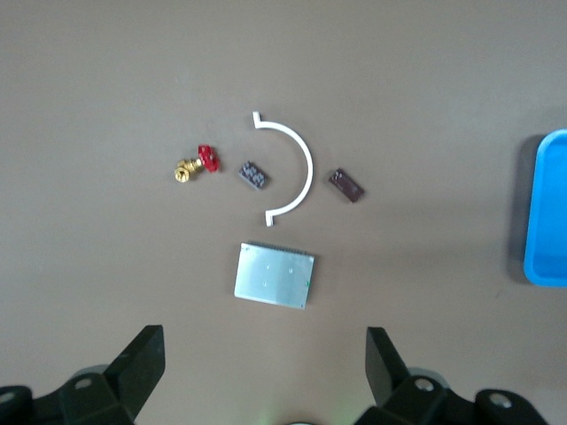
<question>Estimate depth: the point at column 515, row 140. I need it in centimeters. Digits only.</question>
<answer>58.4</answer>
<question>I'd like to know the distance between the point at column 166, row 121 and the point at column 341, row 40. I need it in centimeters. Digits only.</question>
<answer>33.8</answer>
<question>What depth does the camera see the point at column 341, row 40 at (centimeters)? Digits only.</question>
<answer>58.1</answer>
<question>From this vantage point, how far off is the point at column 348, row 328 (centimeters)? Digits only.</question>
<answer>65.4</answer>
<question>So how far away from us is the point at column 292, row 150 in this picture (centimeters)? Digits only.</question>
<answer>61.4</answer>
